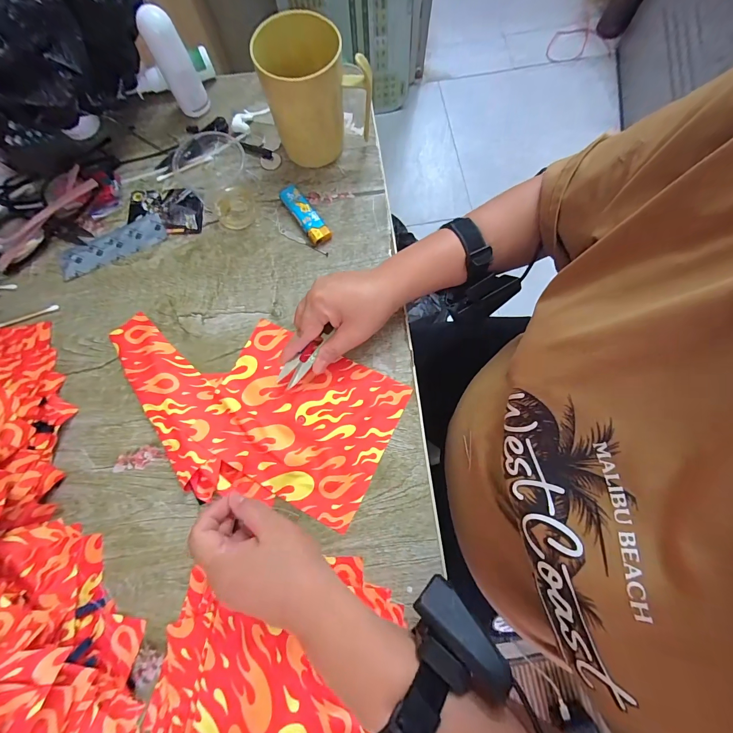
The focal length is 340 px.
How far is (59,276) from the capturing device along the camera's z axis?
380mm

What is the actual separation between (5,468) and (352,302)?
35.3 cm

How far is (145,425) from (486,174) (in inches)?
54.92

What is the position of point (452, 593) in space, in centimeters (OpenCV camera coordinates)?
(6.1, 16.2, 24.3)

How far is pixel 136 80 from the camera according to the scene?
0.406 m

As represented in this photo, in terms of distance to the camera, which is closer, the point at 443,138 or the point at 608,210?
the point at 608,210

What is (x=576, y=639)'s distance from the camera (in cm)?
19.0

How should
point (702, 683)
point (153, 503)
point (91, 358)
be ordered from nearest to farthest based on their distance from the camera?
point (702, 683) → point (153, 503) → point (91, 358)

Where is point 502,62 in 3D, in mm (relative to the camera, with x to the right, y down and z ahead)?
(554, -1234, 1380)

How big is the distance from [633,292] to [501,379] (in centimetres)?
13.1

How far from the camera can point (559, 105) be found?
53.34 inches

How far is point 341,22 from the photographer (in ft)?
3.401

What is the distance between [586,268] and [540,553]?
0.190 meters

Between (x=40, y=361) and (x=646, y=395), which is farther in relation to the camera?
(x=40, y=361)

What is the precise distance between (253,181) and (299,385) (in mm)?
255

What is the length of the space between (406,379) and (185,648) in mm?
311

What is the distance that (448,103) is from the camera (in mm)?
1306

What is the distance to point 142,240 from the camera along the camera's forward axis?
0.389 metres

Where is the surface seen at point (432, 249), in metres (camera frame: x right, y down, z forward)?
(0.062, -0.111, 0.321)

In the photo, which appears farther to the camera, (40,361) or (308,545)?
(40,361)

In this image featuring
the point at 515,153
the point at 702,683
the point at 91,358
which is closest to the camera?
the point at 702,683

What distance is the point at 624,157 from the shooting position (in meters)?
0.234

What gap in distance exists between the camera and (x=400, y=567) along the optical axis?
314 mm
